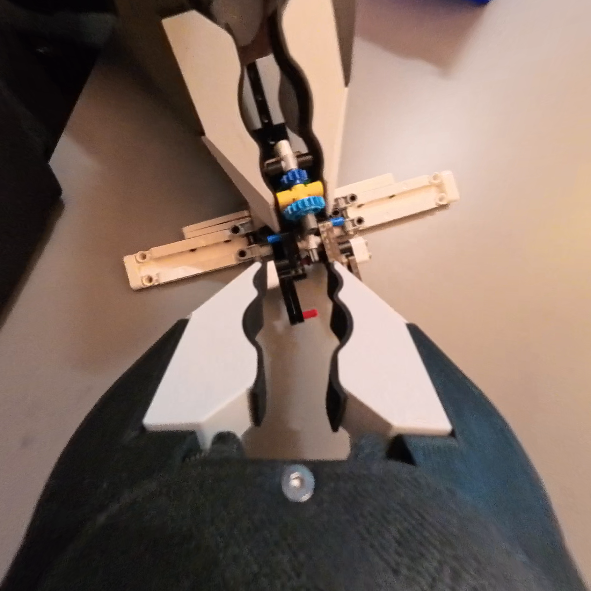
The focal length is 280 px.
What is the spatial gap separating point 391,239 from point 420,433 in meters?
0.162

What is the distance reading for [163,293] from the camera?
0.194 meters

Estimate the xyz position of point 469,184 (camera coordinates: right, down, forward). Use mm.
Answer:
(132, -85, 209)

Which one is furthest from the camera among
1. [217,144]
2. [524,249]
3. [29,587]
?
[524,249]

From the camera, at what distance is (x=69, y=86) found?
0.720 ft

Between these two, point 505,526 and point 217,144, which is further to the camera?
point 217,144

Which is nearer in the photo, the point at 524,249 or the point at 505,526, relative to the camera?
the point at 505,526

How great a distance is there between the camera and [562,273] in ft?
0.657

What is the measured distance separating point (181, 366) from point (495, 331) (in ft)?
0.673

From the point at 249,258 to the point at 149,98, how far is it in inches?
6.06

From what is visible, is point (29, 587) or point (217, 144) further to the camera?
point (217, 144)

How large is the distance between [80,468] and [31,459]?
0.599 ft

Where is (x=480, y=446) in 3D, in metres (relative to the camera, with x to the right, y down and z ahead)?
(0.039, 0.031, 0.060)

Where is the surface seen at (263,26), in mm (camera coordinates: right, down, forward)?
(-17, -140, 142)

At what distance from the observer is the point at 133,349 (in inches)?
7.41

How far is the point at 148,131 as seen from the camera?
0.692 ft

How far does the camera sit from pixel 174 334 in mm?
88

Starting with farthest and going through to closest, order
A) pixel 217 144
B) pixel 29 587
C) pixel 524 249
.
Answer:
pixel 524 249
pixel 217 144
pixel 29 587

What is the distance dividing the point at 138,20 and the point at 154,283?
0.133 meters

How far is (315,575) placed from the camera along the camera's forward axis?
0.041 meters

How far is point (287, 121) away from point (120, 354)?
0.615ft

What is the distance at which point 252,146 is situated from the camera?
134mm

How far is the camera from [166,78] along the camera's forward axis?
115mm
